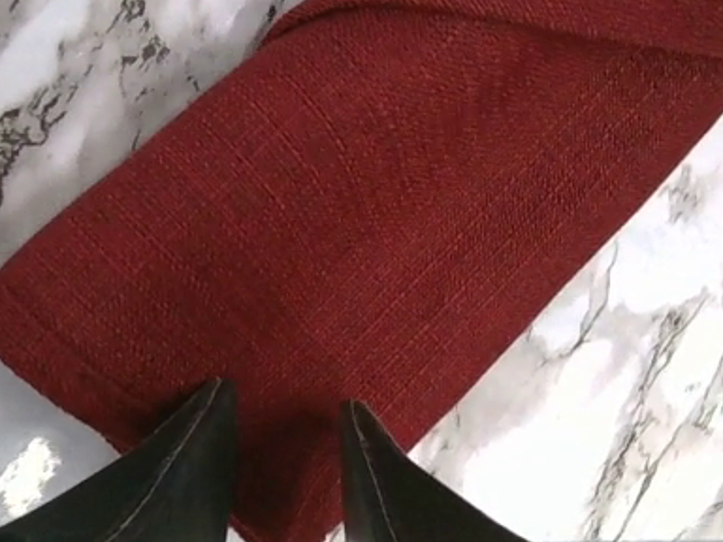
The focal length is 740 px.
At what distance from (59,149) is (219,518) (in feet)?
0.253

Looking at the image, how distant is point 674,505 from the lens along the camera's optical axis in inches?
10.61

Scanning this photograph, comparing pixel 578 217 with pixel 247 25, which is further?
pixel 578 217

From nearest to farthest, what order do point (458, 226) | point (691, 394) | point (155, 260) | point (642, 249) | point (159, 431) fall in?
point (159, 431) < point (155, 260) < point (458, 226) < point (642, 249) < point (691, 394)

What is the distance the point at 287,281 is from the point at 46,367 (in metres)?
0.050

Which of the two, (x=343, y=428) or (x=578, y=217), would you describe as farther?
(x=578, y=217)

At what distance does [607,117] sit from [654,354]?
9.2 centimetres

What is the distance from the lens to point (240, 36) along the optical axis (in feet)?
0.474

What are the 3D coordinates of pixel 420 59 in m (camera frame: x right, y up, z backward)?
(0.012, 0.042, -0.152)

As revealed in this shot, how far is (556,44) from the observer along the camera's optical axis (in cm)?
16.6

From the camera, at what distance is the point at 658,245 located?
0.223m

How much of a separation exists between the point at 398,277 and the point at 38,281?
7.4 centimetres

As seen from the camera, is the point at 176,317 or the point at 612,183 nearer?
the point at 176,317

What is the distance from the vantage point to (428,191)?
161mm

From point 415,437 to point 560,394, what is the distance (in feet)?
0.208

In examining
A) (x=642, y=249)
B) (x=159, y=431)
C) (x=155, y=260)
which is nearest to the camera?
(x=159, y=431)

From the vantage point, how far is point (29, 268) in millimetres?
130

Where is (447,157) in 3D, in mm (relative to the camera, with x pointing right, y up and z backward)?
(18, 24, -161)

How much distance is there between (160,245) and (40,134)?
0.029m

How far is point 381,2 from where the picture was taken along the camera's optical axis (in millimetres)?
146

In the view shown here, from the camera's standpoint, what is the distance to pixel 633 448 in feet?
0.810

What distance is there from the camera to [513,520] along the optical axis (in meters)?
0.227

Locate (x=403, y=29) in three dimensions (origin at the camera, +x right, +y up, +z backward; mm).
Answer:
(8, 47, -150)
